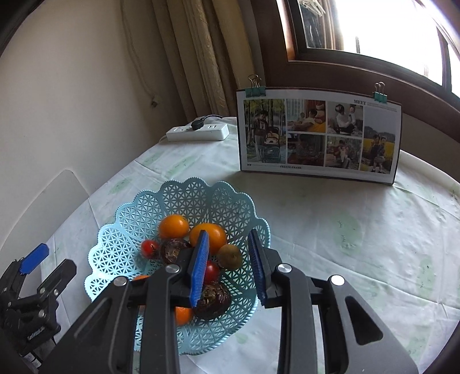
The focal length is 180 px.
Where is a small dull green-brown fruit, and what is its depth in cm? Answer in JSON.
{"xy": [229, 256], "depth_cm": 16.9}
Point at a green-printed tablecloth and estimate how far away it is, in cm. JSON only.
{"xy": [330, 230], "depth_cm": 19.5}
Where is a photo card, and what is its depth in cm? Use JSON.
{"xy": [317, 135], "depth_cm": 24.3}
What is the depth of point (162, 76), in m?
0.66
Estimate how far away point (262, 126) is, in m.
0.27
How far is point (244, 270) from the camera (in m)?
0.16
